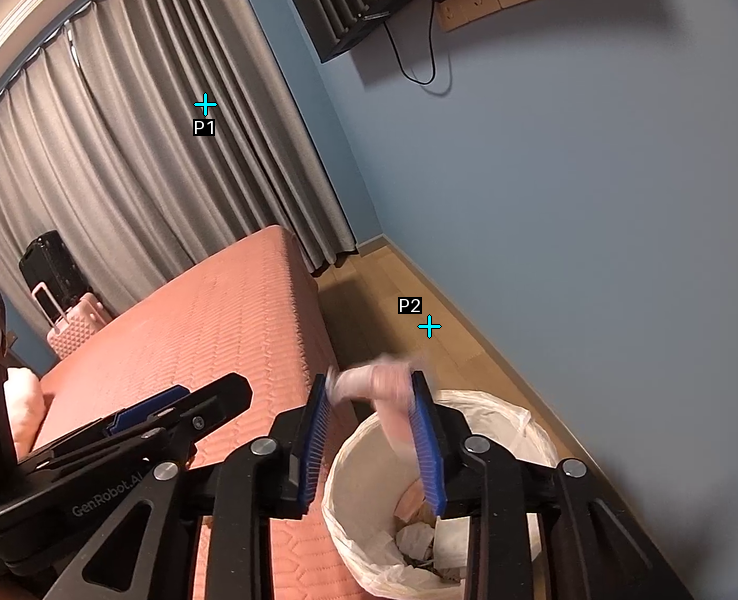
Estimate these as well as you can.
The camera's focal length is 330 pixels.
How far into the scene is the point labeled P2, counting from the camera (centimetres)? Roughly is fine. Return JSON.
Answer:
{"result_cm": 124}
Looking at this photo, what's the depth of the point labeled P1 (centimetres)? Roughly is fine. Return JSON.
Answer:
{"result_cm": 124}
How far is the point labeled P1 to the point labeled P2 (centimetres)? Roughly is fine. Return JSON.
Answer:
{"result_cm": 148}
